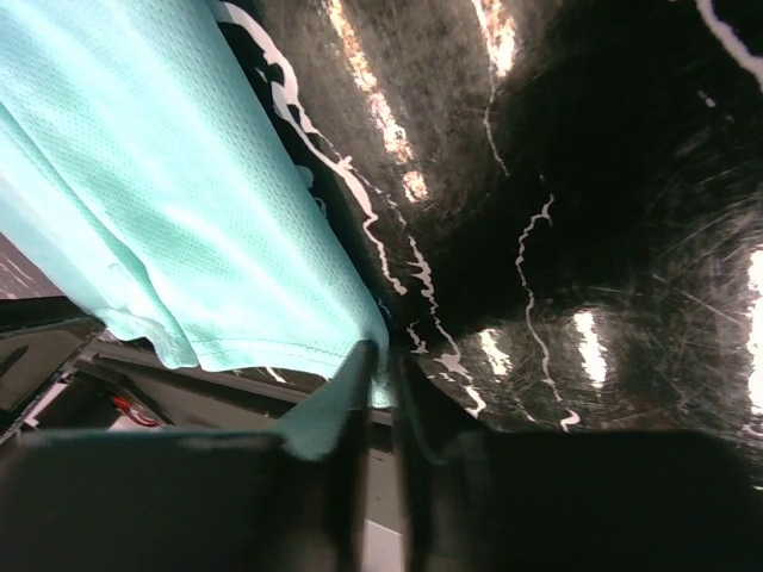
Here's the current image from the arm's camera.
The turquoise cloth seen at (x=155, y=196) lies roughly 84 mm from the fingertips.
